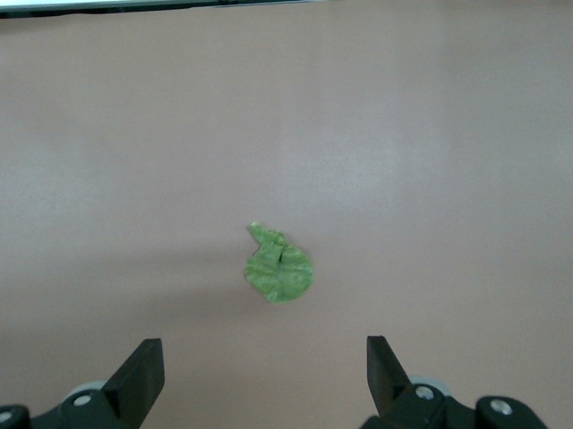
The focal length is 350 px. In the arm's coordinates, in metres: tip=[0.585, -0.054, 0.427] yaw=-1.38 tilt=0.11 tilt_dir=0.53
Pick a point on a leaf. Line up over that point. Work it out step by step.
Leaf: at (279, 270)
Spot straight below the gripper: (289, 247)
Gap right in the picture ≈ -0.017 m
Gap up in the picture ≈ -0.040 m
Picture right, in the arm's axes = (cos(yaw), sin(yaw)) = (cos(-1.38), sin(-1.38)) = (0.190, -0.982)
Picture up, in the arm's axes = (-sin(yaw), cos(yaw)) = (0.982, 0.190)
Move = gap right × picture right + gap up × picture up = -0.017 × (0.190, -0.982) + (-0.040) × (0.982, 0.190) = (-0.043, 0.009) m
New position = tip + move = (0.585, -0.054) + (-0.043, 0.009) = (0.542, -0.045) m
Length of the move = √((-0.043)² + 0.009²) = 0.044 m
Lined up before the move (within 0.02 m)? 0.044 ≥ 0.02, so no
